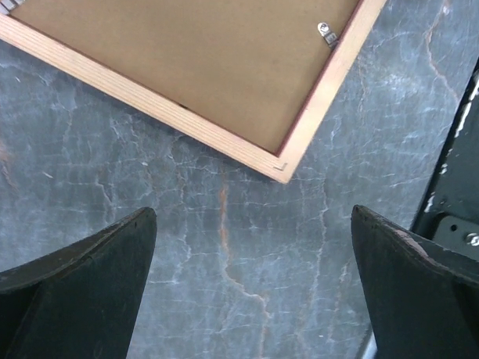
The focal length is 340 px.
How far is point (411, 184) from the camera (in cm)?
28.9
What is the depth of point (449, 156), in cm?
28.9
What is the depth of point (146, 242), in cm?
13.5
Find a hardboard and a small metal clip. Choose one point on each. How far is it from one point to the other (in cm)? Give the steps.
Hardboard: pixel (217, 44), depth ≈ 24.4 cm
Small metal clip: pixel (328, 34), depth ≈ 25.3 cm
Gap in the image plane ≈ 8.2 cm
Depth gap = 25.3 − 24.4 = 0.9 cm
Straight-line distance = √(gap in the image plane² + depth gap²) = √(8.2² + 0.9²) = 8.2 cm
